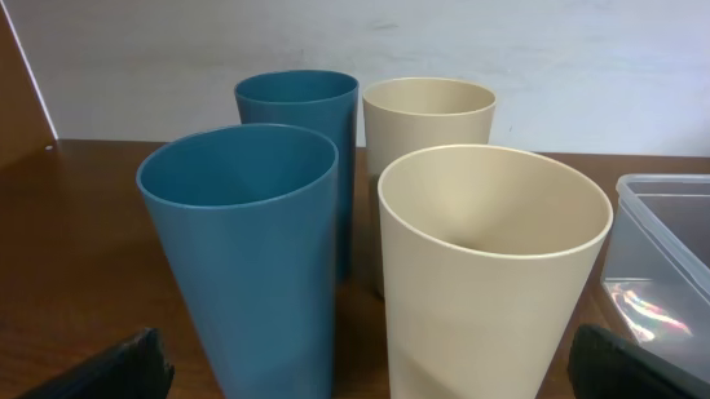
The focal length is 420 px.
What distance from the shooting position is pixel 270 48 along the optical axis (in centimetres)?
58.1

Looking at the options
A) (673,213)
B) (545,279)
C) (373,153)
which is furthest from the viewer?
(673,213)

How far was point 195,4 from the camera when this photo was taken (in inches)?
22.25

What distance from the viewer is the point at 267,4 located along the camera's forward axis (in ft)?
1.815

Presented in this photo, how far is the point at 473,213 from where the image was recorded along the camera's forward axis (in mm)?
220

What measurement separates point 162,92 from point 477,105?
0.513m

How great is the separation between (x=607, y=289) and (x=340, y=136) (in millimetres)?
258

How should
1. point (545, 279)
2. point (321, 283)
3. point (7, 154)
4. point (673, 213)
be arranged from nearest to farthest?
point (545, 279) → point (321, 283) → point (673, 213) → point (7, 154)

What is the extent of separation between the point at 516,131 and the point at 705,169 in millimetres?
252

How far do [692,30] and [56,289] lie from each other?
29.68 inches

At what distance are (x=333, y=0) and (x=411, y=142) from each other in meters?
0.367

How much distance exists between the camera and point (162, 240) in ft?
0.597

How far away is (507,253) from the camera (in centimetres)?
21.8

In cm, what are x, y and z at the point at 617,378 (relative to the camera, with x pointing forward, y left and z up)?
(7.6, -4.9, -3.4)

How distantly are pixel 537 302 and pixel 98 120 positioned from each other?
2.368 ft

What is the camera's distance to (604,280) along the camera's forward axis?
347mm

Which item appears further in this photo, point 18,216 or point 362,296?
point 18,216

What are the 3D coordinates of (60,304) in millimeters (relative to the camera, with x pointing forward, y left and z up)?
(358, 246, -87)

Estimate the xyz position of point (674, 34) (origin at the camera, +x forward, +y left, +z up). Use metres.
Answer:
(0.507, -0.403, 0.209)

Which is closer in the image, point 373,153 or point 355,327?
point 373,153

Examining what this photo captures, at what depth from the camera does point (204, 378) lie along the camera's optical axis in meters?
0.289

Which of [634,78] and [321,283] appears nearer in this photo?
[321,283]

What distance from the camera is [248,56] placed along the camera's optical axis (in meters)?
0.590
